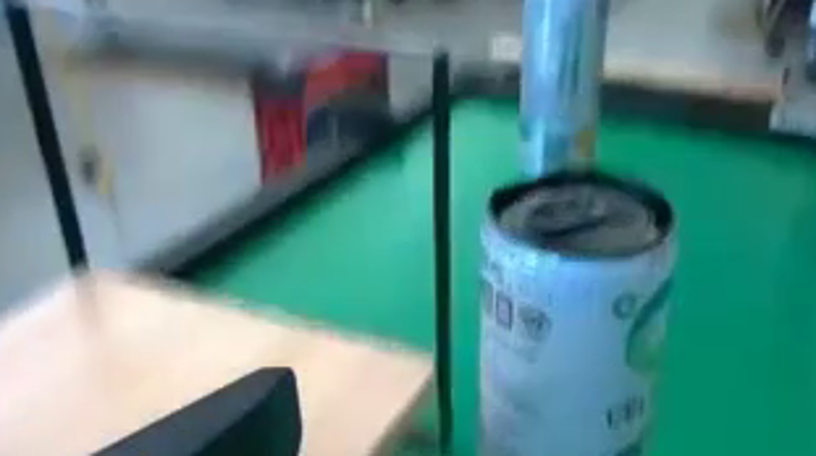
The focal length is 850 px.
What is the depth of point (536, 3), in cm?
55.9
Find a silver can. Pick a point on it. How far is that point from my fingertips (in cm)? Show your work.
Where the fingertips would meet: pixel (602, 409), depth ≈ 11.0 cm
Silver can: pixel (578, 229), depth ≈ 23.8 cm
Forward = object depth − fingertip depth = 23.8 − 11.0 = 12.8 cm
Right of the fingertips ≈ 0.5 cm
Down from the fingertips ≈ -2.8 cm
Distance = √(forward² + right² + down²) = √(12.8² + 0.5² + (-2.8)²) = 13.1 cm
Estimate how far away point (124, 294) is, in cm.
39.7
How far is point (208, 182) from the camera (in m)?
2.549
